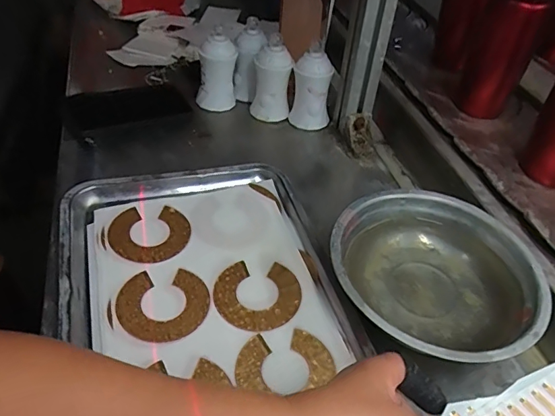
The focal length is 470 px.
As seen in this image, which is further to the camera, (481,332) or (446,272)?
(446,272)

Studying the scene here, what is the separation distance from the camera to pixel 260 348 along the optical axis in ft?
1.368

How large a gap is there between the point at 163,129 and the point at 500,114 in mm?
515

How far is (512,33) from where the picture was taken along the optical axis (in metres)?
0.644

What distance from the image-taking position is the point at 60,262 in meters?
0.446

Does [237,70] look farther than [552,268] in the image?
Yes

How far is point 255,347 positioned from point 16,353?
20.3 cm

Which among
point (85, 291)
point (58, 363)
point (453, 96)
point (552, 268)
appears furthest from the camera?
point (453, 96)

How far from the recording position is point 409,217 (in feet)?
1.718

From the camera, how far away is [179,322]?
42.8cm

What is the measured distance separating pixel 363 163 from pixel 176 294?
327mm

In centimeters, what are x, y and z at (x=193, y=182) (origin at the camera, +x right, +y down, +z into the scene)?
(-10.0, -3.1, 55.7)

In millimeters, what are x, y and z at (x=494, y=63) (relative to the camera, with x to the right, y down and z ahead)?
(312, -208, 676)

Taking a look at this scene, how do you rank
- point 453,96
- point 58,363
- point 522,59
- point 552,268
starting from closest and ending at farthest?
1. point 58,363
2. point 552,268
3. point 522,59
4. point 453,96

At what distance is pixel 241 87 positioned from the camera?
733 mm

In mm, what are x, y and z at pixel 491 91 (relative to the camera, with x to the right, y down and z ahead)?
(314, -172, 690)

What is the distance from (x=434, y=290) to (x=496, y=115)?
0.381m

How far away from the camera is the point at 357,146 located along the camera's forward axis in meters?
0.663

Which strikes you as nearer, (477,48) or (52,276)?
(52,276)

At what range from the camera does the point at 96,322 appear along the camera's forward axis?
41.0 cm

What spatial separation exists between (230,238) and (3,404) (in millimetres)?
290

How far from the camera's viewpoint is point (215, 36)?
65.2cm

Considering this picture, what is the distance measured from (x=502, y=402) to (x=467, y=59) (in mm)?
580
